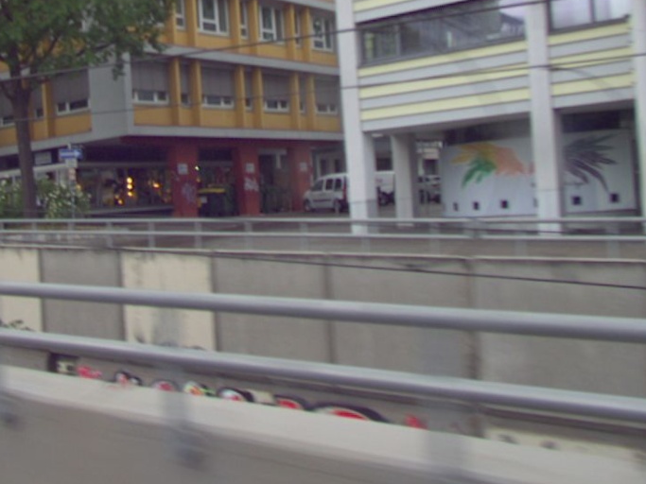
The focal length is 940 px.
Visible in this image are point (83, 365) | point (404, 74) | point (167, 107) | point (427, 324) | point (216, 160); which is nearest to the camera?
point (427, 324)

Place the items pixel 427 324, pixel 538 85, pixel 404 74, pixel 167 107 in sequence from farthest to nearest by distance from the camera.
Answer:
pixel 167 107 > pixel 404 74 > pixel 538 85 > pixel 427 324

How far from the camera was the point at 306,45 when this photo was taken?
4870 cm

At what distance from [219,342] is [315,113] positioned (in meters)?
36.7

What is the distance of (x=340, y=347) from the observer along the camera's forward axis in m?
12.7

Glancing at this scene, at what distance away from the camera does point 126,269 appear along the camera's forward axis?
48.4 feet

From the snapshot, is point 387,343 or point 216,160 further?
point 216,160

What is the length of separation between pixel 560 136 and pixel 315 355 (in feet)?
42.0

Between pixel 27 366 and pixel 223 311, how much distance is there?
15.2 ft

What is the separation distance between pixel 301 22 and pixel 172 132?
41.9ft

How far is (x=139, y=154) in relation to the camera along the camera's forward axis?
46.9 metres

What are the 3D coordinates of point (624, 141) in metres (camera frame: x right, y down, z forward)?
(7.45, -2.51, 25.94)

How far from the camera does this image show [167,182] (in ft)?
151

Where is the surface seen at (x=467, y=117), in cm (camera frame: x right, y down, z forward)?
(347, -302, 2455)

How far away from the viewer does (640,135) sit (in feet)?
70.1

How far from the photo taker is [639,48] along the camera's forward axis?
69.9ft

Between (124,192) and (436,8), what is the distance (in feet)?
95.4

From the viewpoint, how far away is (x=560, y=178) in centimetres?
2364

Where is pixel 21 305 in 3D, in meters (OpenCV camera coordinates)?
(-5.35, 1.13, 16.25)

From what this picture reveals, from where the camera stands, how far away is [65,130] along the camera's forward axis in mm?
39777

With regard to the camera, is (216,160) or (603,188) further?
(216,160)

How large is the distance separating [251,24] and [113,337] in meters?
32.0

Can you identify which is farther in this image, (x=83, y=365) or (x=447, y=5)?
(x=447, y=5)
